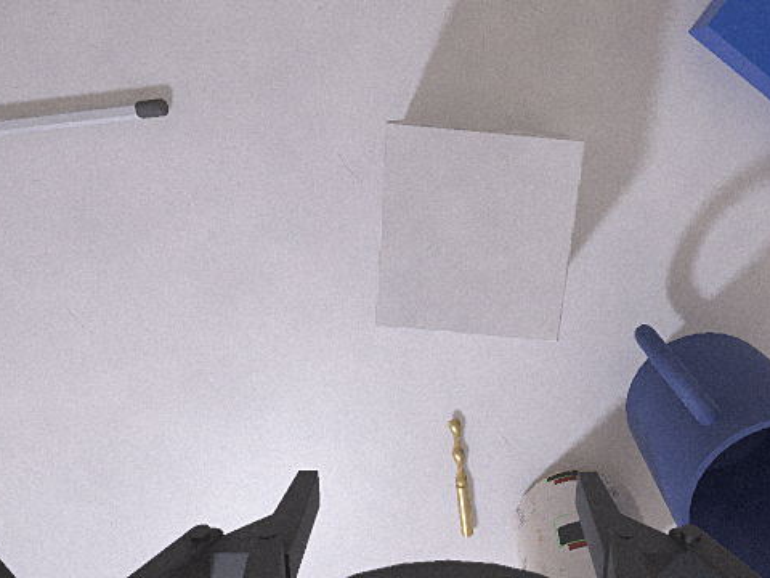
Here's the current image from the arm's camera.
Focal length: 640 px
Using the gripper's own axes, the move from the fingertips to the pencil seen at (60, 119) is 7.4 inches to the left, 3.6 inches up and 6.9 inches forward.
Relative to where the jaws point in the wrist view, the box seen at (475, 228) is 1.9 inches up.
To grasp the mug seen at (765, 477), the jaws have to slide right.
